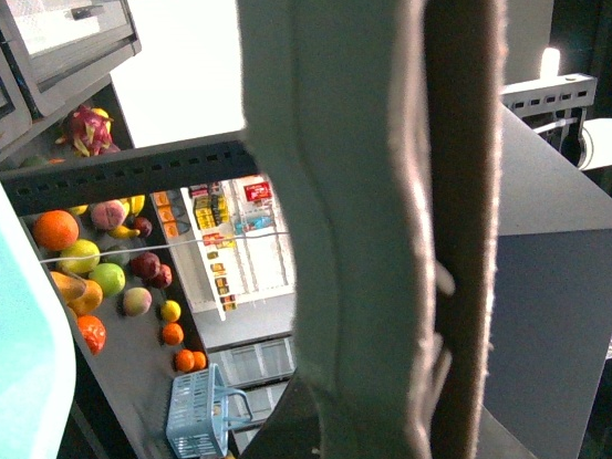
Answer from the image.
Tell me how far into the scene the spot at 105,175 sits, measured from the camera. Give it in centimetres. Approximately 59.6 centimetres.
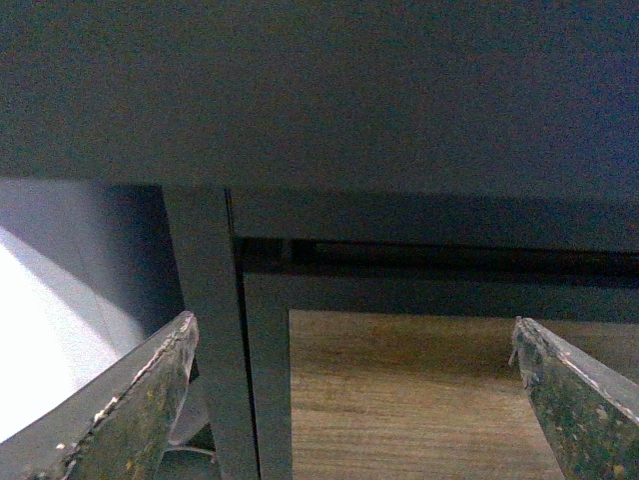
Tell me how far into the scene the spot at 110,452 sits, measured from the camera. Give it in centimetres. Approximately 6.7 centimetres.
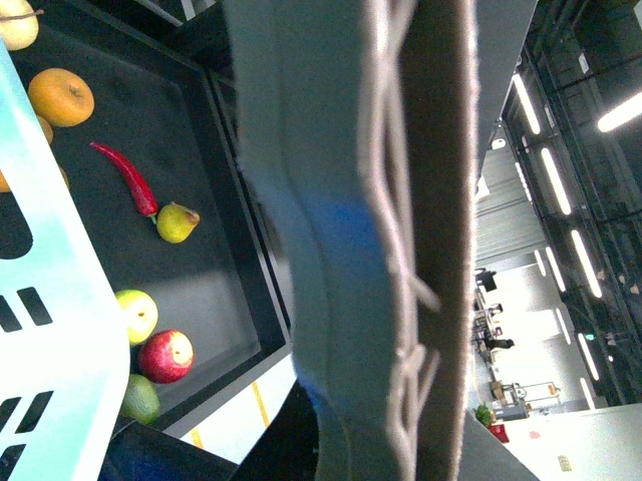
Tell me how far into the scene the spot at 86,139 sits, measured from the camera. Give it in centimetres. Approximately 66.3 centimetres.
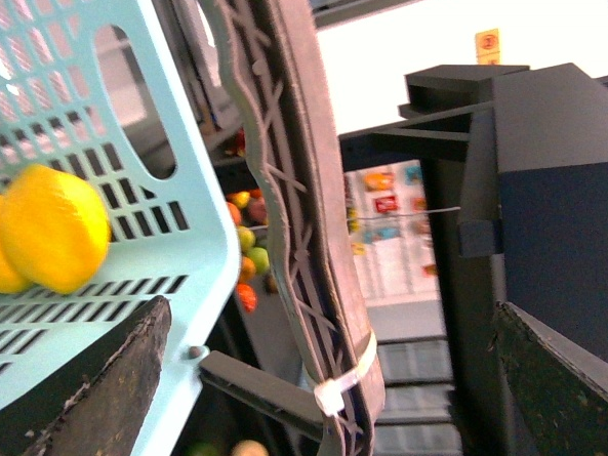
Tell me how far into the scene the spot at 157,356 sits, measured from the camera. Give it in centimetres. Approximately 9.5 centimetres.
